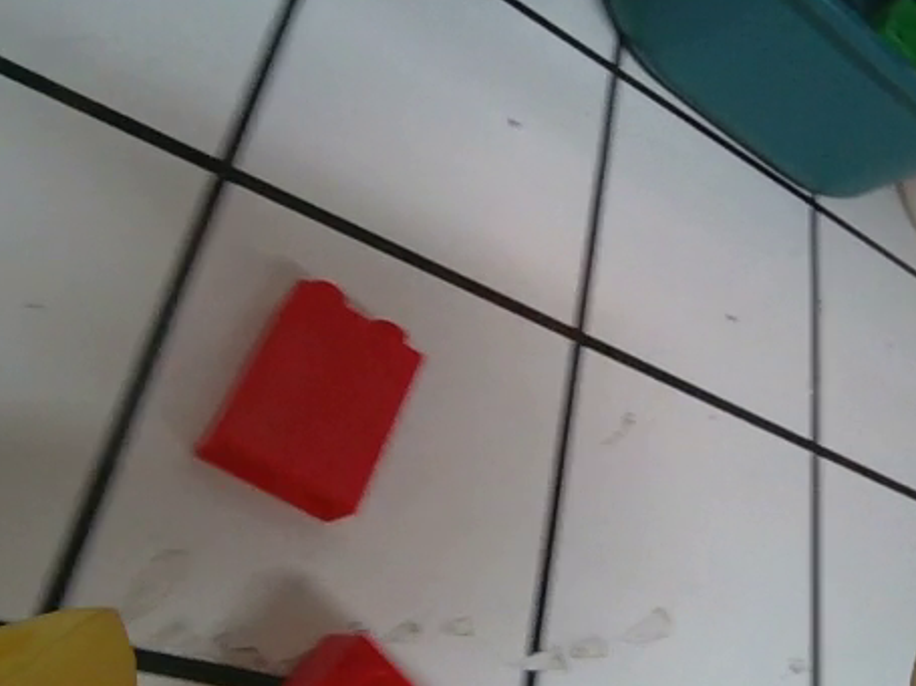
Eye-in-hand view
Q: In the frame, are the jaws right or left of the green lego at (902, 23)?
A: left
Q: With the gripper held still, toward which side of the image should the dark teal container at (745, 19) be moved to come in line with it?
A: left
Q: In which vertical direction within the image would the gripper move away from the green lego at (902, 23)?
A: down
